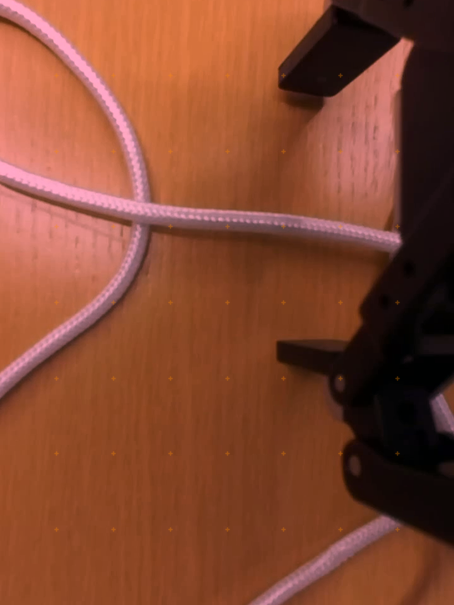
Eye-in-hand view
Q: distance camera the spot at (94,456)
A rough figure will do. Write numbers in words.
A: Sixteen centimetres.
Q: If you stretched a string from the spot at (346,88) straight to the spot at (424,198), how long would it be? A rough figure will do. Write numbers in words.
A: Ten centimetres.
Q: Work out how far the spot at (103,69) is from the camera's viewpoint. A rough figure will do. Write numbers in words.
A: Sixteen centimetres.
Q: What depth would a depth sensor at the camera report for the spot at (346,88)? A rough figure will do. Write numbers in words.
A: Seventeen centimetres.
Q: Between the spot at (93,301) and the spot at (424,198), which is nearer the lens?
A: The spot at (424,198).
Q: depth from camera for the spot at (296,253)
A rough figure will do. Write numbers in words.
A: Sixteen centimetres.
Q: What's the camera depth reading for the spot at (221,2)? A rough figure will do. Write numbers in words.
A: Sixteen centimetres.
